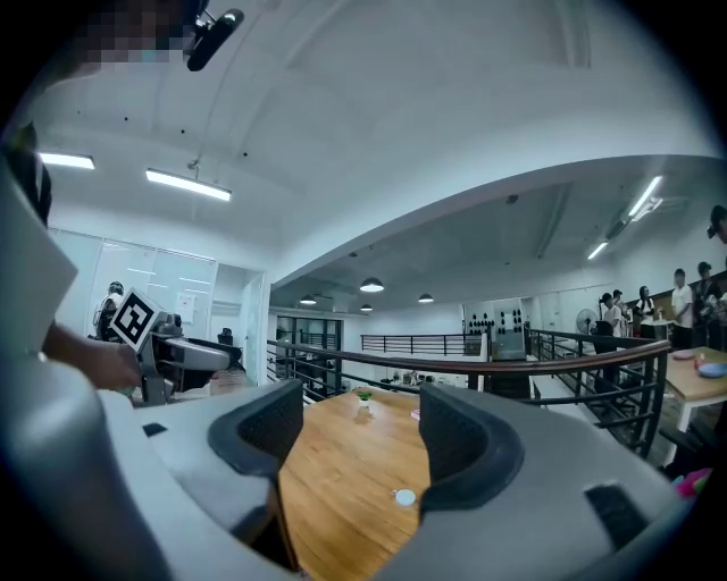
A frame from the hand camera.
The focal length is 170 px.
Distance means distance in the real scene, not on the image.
The distance from point (354, 185) to point (517, 269) is 571 cm.
The distance from point (253, 323) to point (294, 170) is 291 cm.
The distance from point (274, 287) to point (318, 258) is 181 cm.
The z-distance from the camera to point (253, 323) is 310 cm.
The depth at point (354, 185) is 186 cm.
From where the picture was taken, point (274, 287) is about 338 cm away.
